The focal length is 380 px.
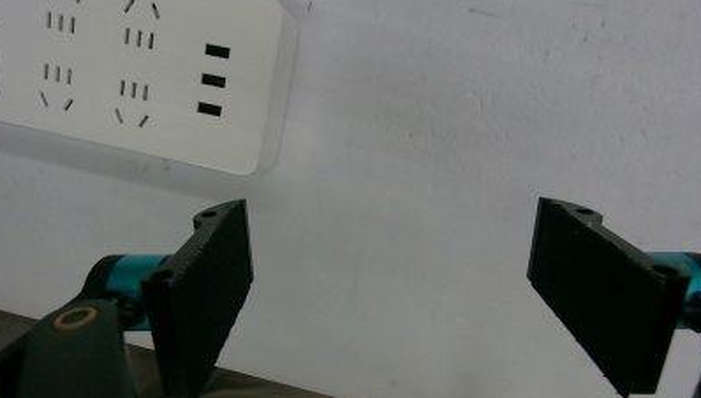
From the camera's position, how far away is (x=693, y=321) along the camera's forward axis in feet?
0.232

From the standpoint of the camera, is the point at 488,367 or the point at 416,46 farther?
the point at 488,367

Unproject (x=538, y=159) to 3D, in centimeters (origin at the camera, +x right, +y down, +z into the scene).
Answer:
(10.0, -2.1, 20.3)

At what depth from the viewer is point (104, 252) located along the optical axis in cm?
24.0

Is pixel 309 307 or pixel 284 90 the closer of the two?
pixel 284 90

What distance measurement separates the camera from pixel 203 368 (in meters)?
0.076

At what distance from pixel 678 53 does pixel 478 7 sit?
0.100m

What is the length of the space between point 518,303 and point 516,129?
98 mm

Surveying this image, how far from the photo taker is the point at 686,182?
19.6 cm

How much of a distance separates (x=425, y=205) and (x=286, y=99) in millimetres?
96

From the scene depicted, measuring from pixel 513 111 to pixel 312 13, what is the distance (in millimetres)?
118

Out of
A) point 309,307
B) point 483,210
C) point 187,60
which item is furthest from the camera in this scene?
point 309,307

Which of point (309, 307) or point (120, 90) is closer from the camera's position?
point (120, 90)

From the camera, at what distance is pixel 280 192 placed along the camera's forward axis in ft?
0.725

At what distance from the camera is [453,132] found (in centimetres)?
20.5

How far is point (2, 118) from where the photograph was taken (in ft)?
0.658

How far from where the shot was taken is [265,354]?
0.787 ft

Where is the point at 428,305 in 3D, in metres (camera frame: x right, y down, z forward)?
(0.046, 0.062, 0.223)

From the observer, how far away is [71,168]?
232 millimetres

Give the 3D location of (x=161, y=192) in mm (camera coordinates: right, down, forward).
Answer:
(-114, -4, 229)

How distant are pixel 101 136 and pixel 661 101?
0.286 metres

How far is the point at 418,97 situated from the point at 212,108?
106mm

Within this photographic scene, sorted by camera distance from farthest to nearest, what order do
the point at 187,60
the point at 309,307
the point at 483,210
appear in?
the point at 309,307 → the point at 483,210 → the point at 187,60
